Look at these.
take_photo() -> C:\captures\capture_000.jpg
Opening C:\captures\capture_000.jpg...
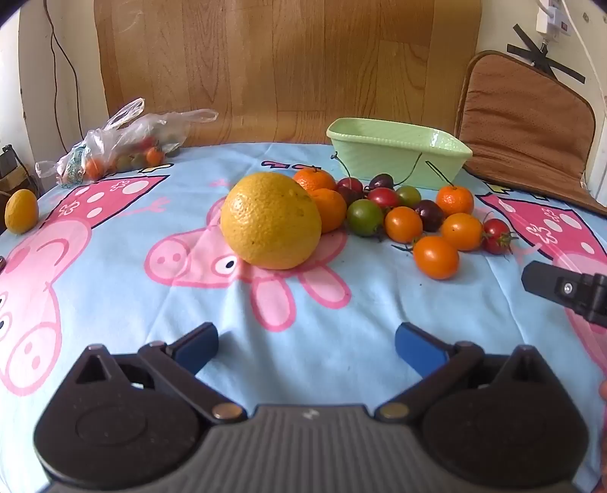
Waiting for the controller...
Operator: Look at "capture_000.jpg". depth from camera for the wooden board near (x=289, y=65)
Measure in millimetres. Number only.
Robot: 404
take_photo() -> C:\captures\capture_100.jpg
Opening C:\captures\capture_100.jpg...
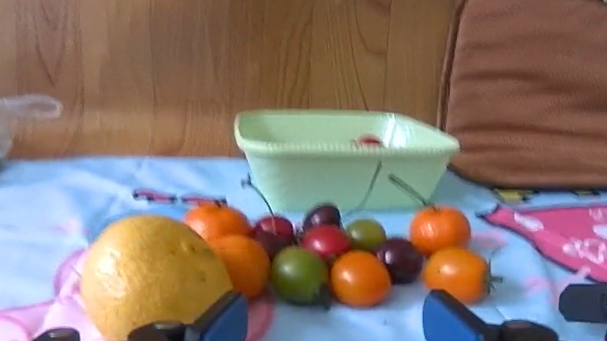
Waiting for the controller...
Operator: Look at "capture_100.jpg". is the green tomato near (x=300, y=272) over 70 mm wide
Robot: nope
